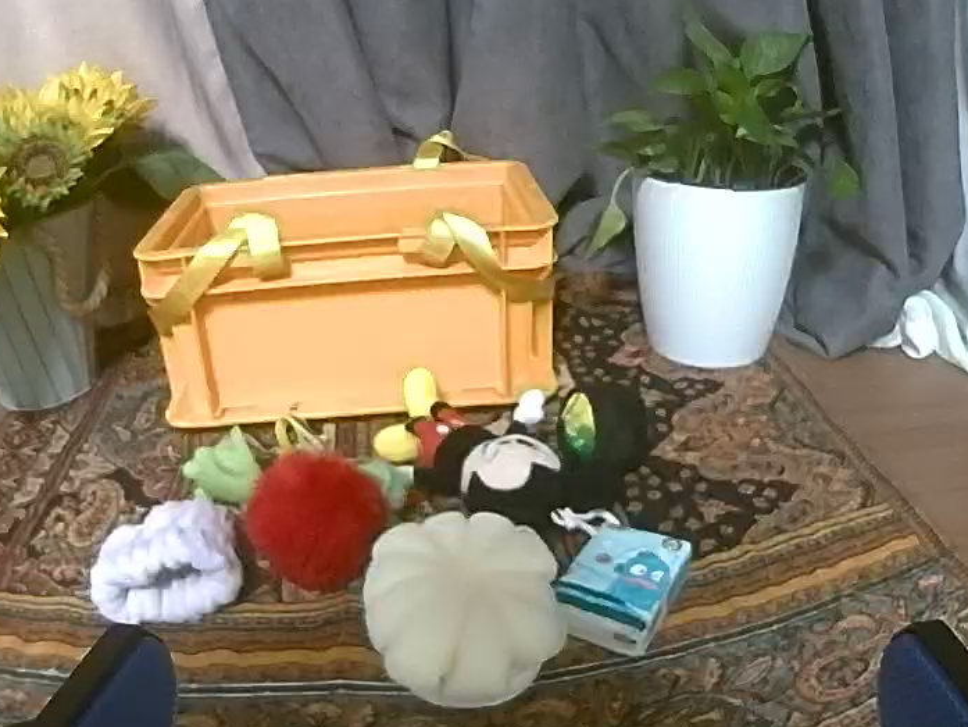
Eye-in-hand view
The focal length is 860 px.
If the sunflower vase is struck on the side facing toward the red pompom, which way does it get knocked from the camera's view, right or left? left
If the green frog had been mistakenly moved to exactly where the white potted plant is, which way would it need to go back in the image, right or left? left
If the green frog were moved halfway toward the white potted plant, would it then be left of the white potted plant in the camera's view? yes
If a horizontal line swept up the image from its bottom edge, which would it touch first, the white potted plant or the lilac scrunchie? the lilac scrunchie
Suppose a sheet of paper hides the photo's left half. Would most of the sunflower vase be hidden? yes
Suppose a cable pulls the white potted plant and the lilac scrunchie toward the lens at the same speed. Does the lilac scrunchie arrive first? yes
